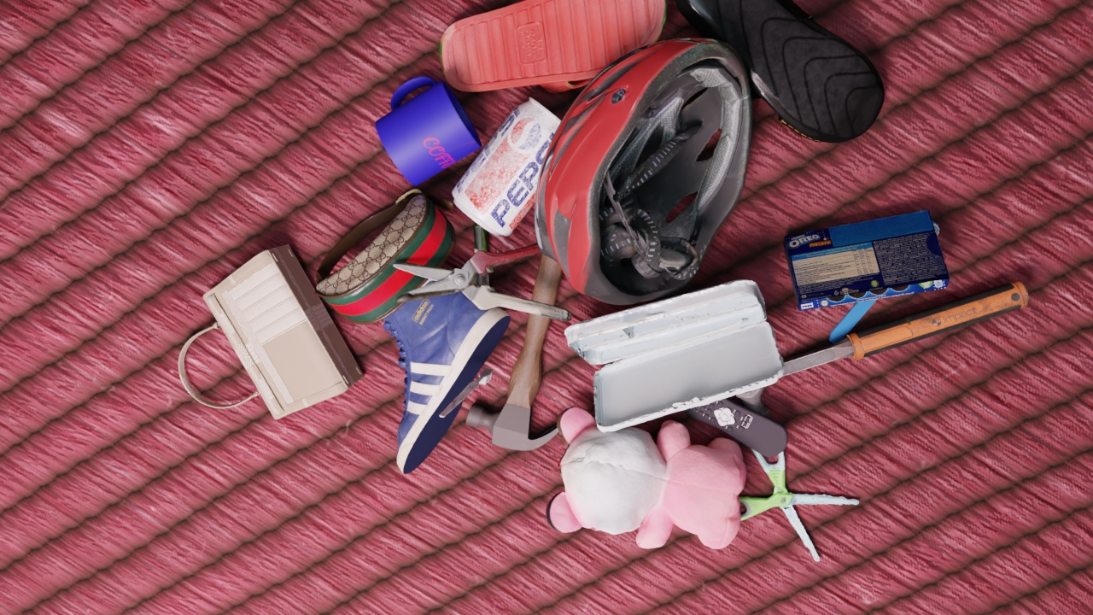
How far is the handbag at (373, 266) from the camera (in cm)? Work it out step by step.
Edge pixels: (330, 306), (437, 206)
Actual size: about 15.7 cm
Size in pixels = sqrt((437 - 330)^2 + (306 - 206)^2) = 146 px
Focal length: about 780 px
Depth = focal length * actual size / size in pixels = 780 * 15.7 / 146 = 83.9 cm
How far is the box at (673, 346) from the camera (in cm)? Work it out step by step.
Edge pixels: (593, 379), (772, 327)
Actual size: about 19.3 cm
Size in pixels = sqrt((772 - 593)^2 + (379 - 327)^2) = 186 px
Depth = focal length * actual size / size in pixels = 780 * 19.3 / 186 = 80.9 cm
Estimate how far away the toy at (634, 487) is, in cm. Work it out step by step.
Edge pixels: (559, 464), (742, 489)
Actual size: about 20.1 cm
Size in pixels = sqrt((742 - 559)^2 + (489 - 464)^2) = 185 px
Depth = focal length * actual size / size in pixels = 780 * 20.1 / 185 = 84.7 cm
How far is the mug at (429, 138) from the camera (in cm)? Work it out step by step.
Edge pixels: (399, 86), (448, 168)
Actual size: about 10.2 cm
Size in pixels = sqrt((448 - 399)^2 + (168 - 86)^2) = 96 px
Depth = focal length * actual size / size in pixels = 780 * 10.2 / 96 = 82.9 cm
